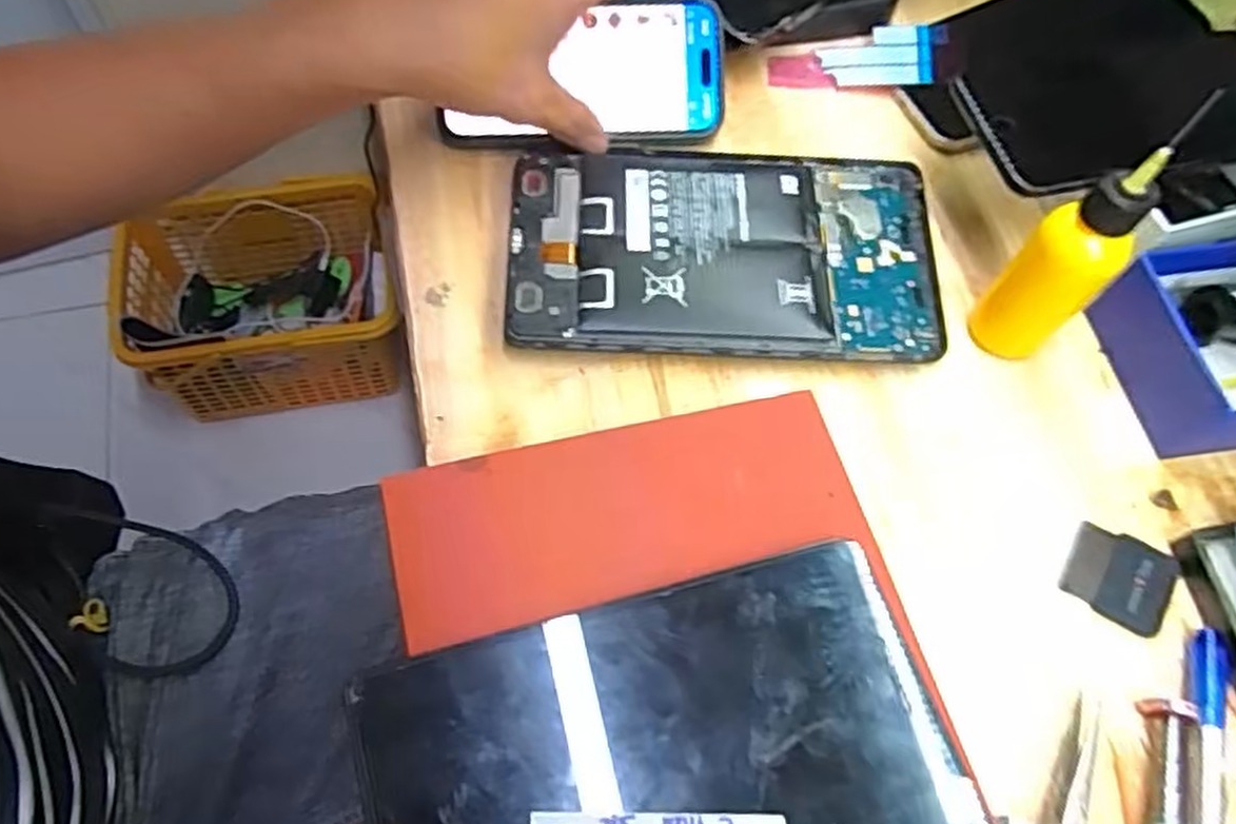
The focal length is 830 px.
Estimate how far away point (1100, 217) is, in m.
0.33
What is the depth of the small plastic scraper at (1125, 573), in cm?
34.3
